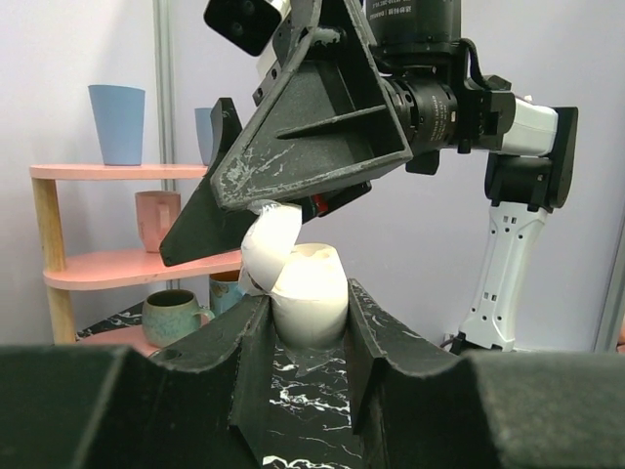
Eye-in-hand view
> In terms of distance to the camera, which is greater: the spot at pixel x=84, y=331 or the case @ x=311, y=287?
I'd go with the spot at pixel x=84, y=331.
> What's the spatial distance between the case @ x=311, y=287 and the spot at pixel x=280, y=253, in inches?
Close to 0.6 in.
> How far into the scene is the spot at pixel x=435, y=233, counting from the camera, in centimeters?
Maybe 82.3 cm.
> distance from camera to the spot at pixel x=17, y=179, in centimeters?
65.9 cm, roughly.
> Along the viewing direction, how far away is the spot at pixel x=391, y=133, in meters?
I'd say 0.158 m.
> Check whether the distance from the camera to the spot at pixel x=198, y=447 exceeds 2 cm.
yes
